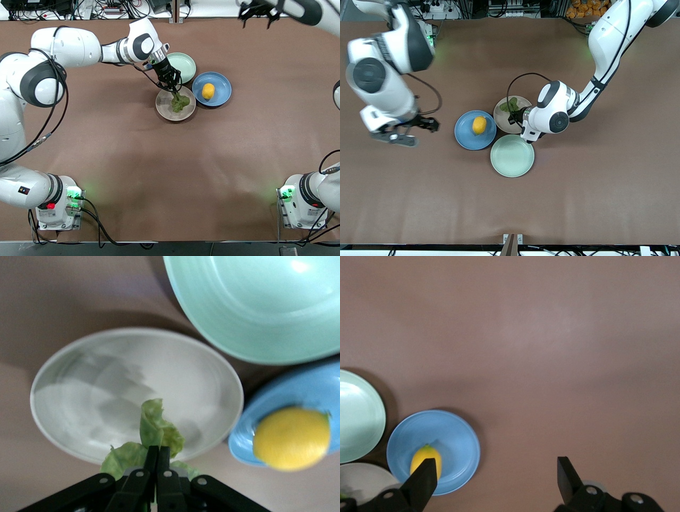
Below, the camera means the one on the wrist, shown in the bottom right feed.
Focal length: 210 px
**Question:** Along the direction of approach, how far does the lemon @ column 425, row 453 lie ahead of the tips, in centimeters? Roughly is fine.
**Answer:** 25 centimeters ahead.

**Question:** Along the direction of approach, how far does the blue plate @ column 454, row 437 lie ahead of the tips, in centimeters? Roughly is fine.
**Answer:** 29 centimeters ahead.

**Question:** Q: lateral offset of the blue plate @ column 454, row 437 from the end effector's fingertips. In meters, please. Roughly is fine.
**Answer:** For the blue plate @ column 454, row 437: 0.11 meters left.

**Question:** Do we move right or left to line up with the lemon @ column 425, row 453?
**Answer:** Left, that's it.

